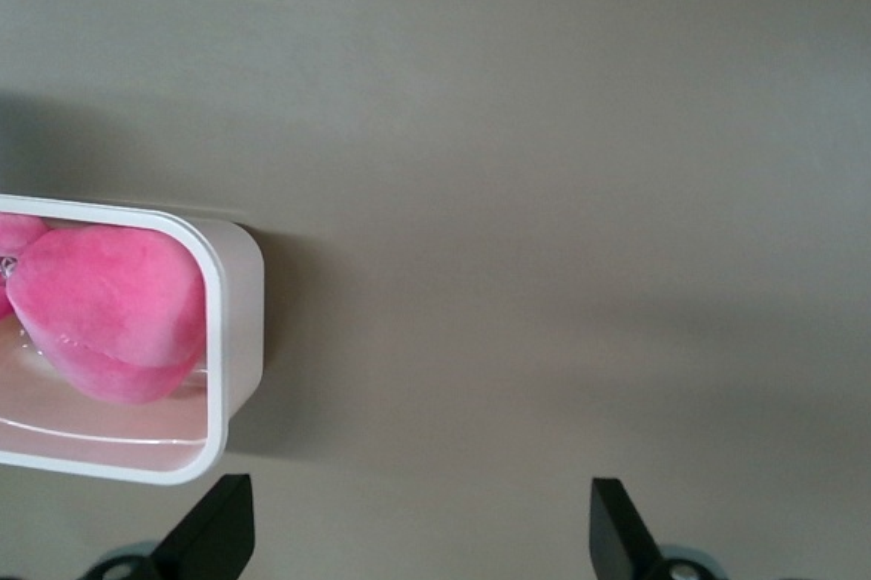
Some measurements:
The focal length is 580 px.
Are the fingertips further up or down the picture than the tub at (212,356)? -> In the picture, the fingertips appear further down.
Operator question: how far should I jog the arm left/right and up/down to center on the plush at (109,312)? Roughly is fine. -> The lateral and vertical move bringing the gripper in line with the plush at (109,312) is 28 centimeters left and 0 centimeters up.
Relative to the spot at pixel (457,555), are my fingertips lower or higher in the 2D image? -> The fingertips are higher in the 2D image.
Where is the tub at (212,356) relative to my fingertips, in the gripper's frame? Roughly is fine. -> In the gripper's own frame, the offset from the fingertips to the tub at (212,356) is 19 centimeters left, 3 centimeters down and 29 centimeters forward.
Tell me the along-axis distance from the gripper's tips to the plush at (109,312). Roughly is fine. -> Along where the gripper points, the separation between its tips and the plush at (109,312) is 31 centimeters.
